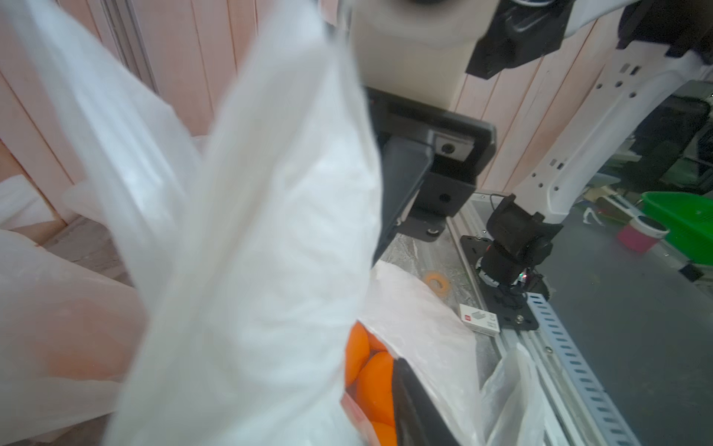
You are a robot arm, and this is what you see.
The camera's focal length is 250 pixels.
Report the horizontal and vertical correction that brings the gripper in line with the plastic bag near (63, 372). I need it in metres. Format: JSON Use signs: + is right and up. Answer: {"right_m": -0.224, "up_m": -0.093}
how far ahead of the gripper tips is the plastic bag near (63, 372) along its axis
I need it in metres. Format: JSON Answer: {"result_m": 0.063}
